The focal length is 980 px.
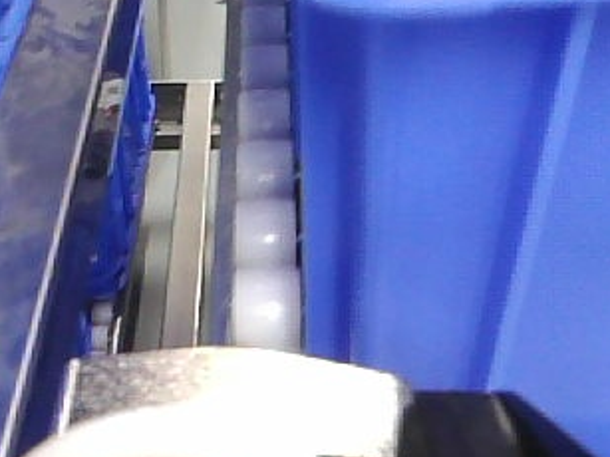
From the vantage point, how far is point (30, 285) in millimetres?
297

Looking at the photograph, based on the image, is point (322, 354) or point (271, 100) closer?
point (322, 354)

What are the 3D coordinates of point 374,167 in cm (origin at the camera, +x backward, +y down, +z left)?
(-19.5, -1.2, -1.3)

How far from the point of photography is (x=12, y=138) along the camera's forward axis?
1.133 feet

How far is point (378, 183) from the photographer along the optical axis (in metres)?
0.198

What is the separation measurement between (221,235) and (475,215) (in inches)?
5.28

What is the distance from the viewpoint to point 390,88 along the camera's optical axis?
0.182 m

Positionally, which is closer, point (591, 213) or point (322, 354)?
point (591, 213)

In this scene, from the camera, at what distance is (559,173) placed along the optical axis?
0.197 m

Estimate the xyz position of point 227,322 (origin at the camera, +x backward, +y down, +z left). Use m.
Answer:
(-0.286, 0.027, 0.022)

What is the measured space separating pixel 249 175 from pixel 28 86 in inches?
3.69

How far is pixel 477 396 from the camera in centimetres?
10.9

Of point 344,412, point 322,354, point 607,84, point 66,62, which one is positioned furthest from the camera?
point 66,62

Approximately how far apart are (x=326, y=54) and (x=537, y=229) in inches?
2.19

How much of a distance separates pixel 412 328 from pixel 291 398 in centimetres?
7.4

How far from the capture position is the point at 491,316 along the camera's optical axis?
226 millimetres

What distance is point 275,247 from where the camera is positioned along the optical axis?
1.060 ft

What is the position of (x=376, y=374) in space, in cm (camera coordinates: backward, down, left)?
(-16.3, 2.4, -1.1)

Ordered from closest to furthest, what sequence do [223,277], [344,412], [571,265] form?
[344,412]
[571,265]
[223,277]

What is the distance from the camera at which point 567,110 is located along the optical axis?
185mm

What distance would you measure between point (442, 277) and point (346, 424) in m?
0.066

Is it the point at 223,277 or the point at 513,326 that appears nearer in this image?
the point at 513,326

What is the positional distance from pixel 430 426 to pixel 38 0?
0.359 meters
